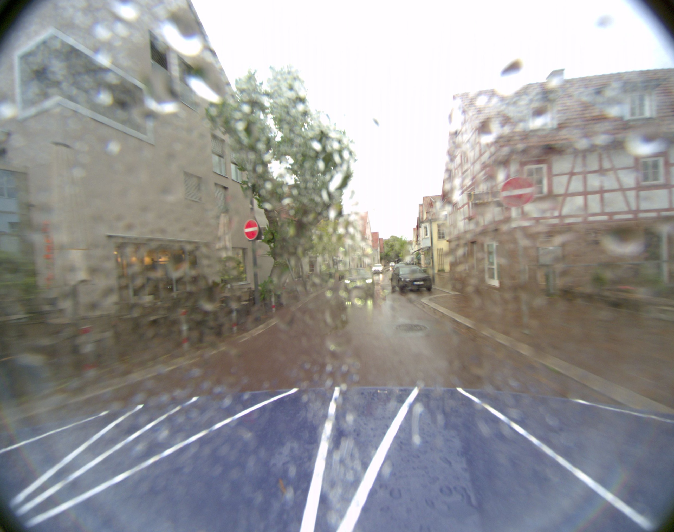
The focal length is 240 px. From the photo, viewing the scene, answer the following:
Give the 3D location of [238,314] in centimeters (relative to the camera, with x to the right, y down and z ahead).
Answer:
(-279, 129, 663)

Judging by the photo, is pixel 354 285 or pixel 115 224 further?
pixel 354 285

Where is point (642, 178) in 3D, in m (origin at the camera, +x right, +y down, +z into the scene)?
(13.02, -3.88, 10.14)

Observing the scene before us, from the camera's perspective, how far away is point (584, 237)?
8.99 metres

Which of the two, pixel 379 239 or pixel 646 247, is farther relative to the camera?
pixel 379 239

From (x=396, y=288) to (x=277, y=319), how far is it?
10.6 meters

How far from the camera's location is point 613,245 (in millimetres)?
8895

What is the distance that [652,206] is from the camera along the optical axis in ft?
28.6

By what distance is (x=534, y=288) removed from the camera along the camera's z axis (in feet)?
30.1

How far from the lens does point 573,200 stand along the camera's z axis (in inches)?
355

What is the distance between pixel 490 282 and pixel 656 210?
231 inches

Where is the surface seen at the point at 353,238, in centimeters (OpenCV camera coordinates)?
(298, -598, 4625)

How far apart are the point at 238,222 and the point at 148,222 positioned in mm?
5615

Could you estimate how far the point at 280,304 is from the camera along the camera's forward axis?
32.6 ft

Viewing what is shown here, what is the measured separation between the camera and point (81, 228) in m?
5.32

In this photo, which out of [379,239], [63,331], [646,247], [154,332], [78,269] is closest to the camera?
[63,331]

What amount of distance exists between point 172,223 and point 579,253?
677 inches

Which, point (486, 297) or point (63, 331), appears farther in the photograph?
point (486, 297)

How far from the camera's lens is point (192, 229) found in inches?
479

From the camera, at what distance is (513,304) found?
932 cm

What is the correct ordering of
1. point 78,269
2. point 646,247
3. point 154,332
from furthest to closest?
point 646,247 → point 154,332 → point 78,269

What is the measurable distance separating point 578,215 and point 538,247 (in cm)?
174

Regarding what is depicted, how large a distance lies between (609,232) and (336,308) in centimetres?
1072
